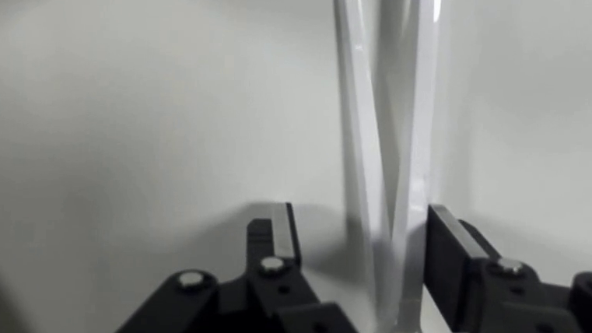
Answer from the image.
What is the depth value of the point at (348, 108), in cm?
16.1 centimeters
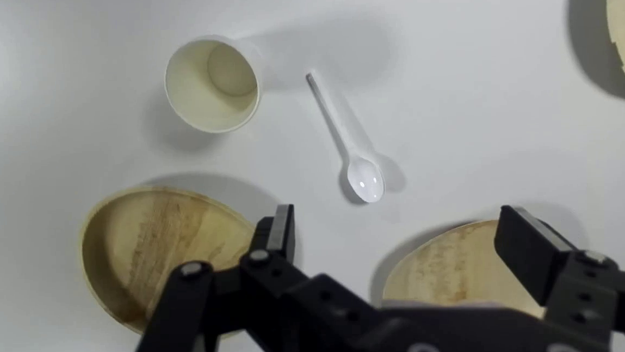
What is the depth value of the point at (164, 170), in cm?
45.1 centimeters
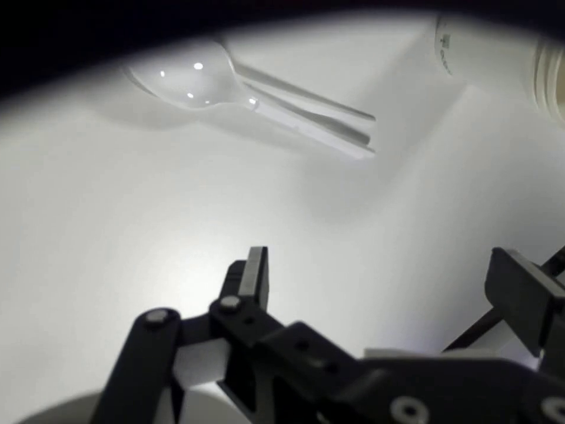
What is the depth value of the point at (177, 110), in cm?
22.8 centimeters
